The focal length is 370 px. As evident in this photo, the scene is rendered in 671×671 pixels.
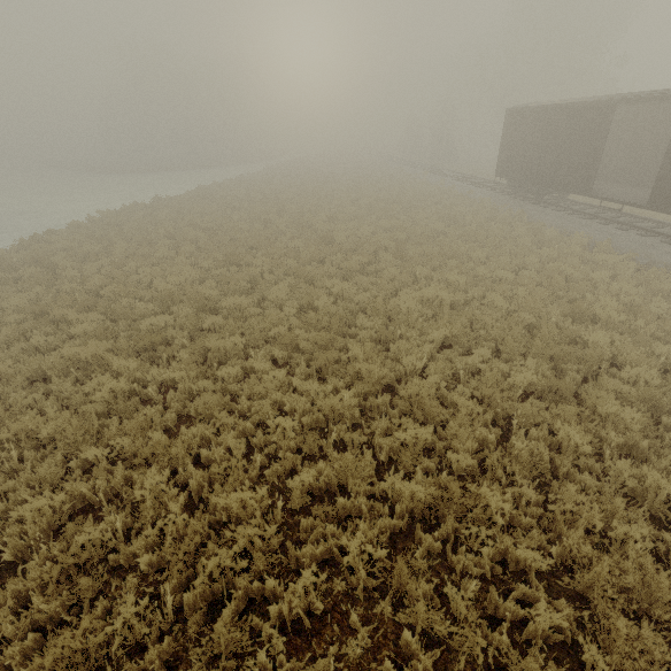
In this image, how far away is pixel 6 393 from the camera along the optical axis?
7589 mm

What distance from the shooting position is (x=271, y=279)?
41.1ft

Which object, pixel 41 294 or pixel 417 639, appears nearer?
pixel 417 639

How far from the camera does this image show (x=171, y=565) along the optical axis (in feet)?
14.0

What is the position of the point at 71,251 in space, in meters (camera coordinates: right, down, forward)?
(-11.37, -3.66, 15.73)

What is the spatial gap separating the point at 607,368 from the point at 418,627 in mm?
6877

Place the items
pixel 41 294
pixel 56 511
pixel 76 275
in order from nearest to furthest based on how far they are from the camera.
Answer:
pixel 56 511
pixel 41 294
pixel 76 275

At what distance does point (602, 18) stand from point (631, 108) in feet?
92.1

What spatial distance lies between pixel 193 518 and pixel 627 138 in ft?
77.2

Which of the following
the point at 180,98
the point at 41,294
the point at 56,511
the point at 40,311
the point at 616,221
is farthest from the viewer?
the point at 180,98

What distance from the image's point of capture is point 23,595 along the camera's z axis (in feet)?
14.3

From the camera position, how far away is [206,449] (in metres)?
6.02

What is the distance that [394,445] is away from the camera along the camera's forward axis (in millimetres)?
5987

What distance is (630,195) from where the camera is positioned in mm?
15340

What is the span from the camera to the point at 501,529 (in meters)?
5.05

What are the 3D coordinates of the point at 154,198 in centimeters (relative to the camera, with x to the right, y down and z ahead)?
(-1342, -1021, 2698)

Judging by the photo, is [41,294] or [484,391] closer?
[484,391]

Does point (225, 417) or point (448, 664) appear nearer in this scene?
point (448, 664)

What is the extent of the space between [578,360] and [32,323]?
44.7 feet

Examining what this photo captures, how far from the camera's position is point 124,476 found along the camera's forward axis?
5697mm

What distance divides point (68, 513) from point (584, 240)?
18.1 metres
